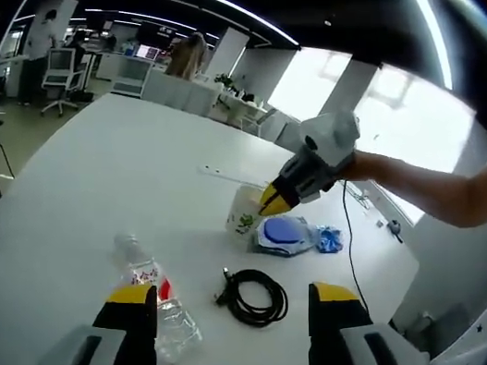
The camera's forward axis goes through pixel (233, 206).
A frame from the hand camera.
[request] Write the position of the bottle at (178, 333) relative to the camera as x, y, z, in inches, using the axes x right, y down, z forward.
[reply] (-2.3, 5.5, 6.6)
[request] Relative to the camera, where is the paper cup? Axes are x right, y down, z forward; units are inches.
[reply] (0.8, 1.2, 12.6)
